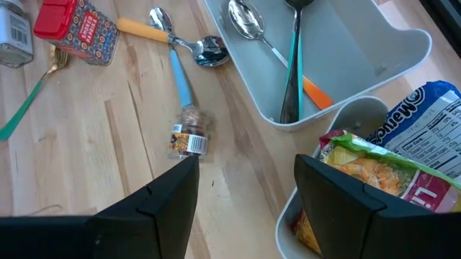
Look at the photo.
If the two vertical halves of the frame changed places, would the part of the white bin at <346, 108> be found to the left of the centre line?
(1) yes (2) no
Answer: 1
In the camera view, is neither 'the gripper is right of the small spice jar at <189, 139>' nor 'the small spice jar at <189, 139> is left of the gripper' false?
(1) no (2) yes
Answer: 2
